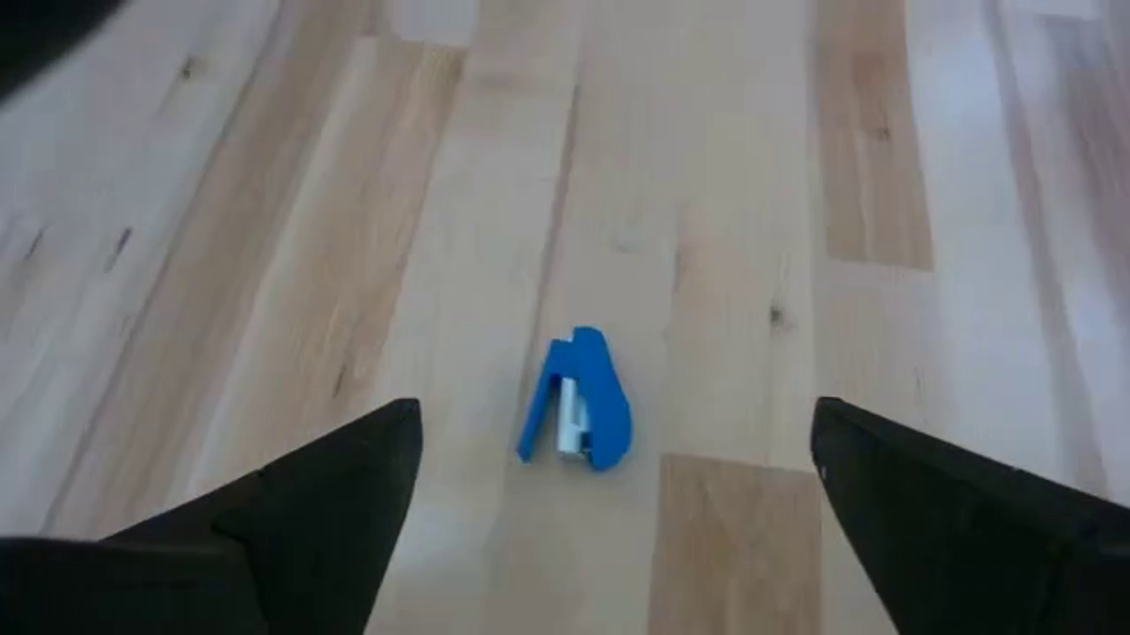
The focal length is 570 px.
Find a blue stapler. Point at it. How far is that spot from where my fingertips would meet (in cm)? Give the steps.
Where the fingertips would meet: at (621, 422), depth ~ 11.0 cm
Blue stapler: at (594, 413), depth ~ 15.3 cm
Forward = object depth - fingertip depth = 15.3 - 11.0 = 4.3 cm
Right of the fingertips ~ -0.3 cm
Down from the fingertips ~ 0.5 cm
Total distance = sqrt(forward**2 + right**2 + down**2) = sqrt(4.3**2 + (-0.3)**2 + 0.5**2) = 4.3 cm
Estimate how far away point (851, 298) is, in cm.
18.9
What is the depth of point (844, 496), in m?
0.096
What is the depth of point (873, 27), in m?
0.238
